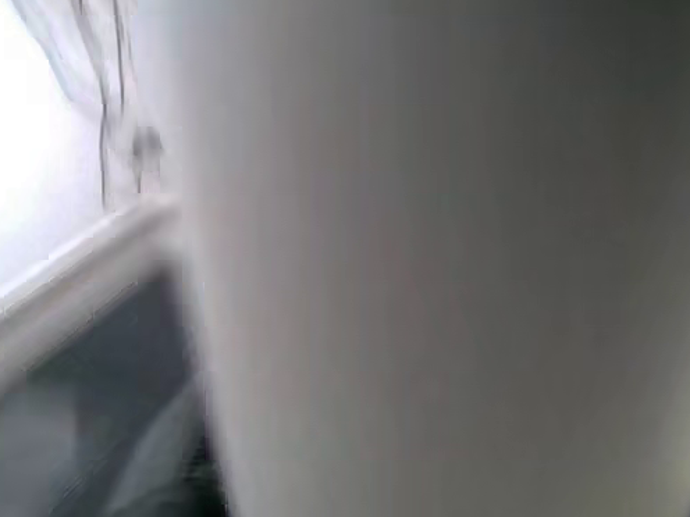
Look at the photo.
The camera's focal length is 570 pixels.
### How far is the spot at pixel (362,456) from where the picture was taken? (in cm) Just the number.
5.3

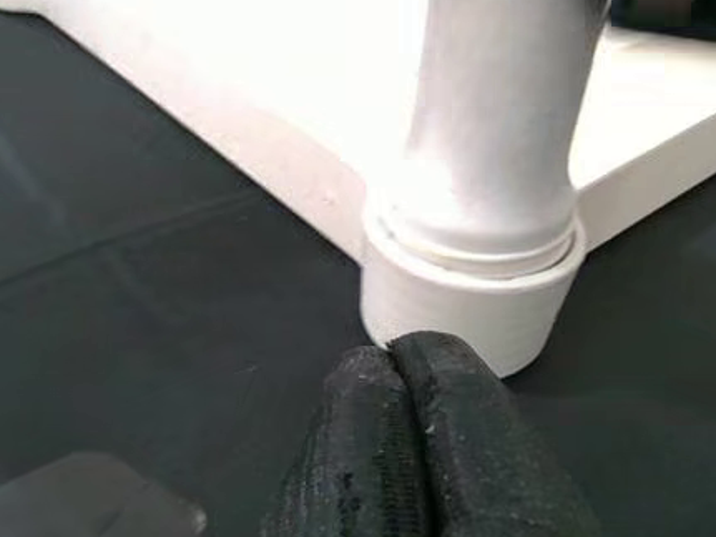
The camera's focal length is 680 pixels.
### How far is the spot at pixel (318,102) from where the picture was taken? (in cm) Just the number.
21.5

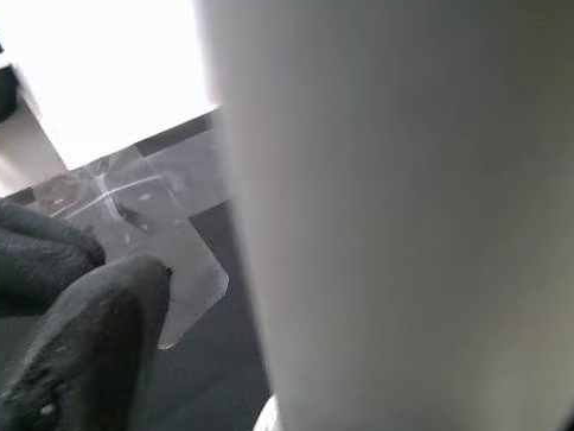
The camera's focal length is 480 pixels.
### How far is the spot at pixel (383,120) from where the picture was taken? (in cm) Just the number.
6.4

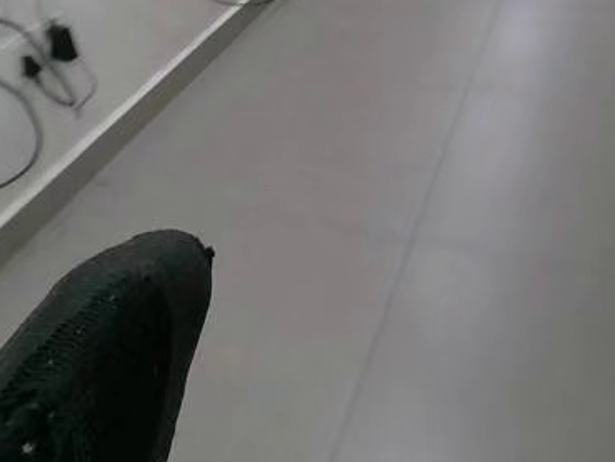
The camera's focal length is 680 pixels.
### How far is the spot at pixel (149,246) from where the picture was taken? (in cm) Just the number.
9.2

